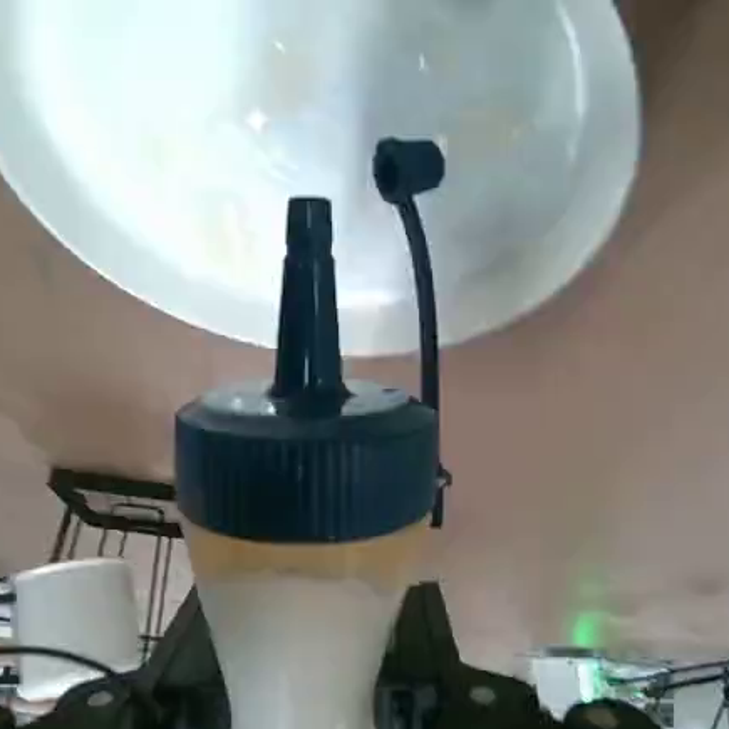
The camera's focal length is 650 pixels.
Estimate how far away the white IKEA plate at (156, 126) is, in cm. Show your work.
True size ≈ 18.5 cm
Edges: (5, 177), (632, 177)
Size in the image = 632 - 5 = 627 px
Distance from the camera = focal length * true size / size in the image = 650 * 18.5 / 627 = 19.2 cm
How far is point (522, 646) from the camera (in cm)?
112.7
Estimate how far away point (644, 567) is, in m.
0.584
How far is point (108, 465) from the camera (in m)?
0.501
